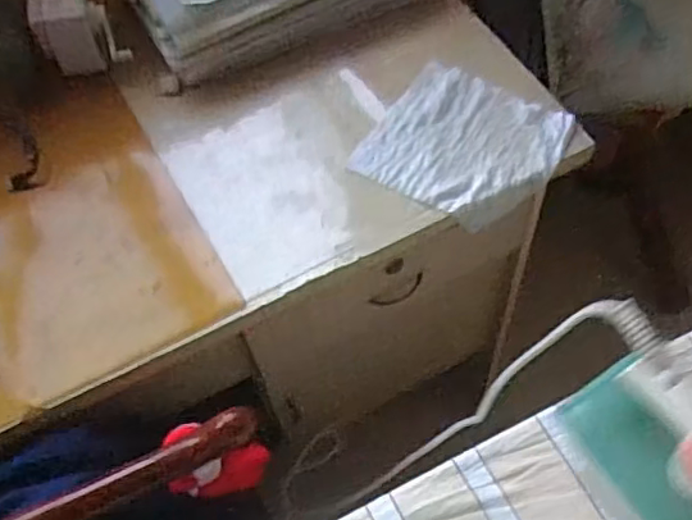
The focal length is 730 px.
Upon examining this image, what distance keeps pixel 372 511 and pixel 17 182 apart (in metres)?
0.47

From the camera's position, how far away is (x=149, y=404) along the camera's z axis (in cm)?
71.9

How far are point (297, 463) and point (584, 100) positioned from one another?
0.63 meters

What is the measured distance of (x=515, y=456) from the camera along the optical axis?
0.58 meters

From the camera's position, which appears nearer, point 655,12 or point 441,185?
point 441,185

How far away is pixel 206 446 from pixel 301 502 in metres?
0.40

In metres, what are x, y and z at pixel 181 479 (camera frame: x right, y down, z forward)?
(-0.146, 0.199, 0.640)

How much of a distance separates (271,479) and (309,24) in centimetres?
54.2

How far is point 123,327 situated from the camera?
0.68 metres

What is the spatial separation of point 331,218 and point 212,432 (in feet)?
0.79

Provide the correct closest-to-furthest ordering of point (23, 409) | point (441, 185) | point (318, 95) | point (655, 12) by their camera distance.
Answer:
1. point (23, 409)
2. point (441, 185)
3. point (318, 95)
4. point (655, 12)

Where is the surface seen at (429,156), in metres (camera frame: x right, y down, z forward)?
(0.085, -0.098, 0.738)

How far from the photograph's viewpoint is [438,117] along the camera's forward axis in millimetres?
765

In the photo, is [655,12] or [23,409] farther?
[655,12]

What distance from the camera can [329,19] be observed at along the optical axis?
0.80m

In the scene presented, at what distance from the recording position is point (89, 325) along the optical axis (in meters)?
0.67

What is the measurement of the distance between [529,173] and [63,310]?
0.46 meters

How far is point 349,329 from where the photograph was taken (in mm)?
1006

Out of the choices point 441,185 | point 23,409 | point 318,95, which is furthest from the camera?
point 318,95

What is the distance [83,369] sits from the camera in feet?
2.16

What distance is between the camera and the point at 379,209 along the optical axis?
712mm

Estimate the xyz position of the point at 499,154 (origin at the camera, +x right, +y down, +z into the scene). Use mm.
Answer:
(154, -101, 736)

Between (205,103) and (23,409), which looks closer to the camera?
(23,409)
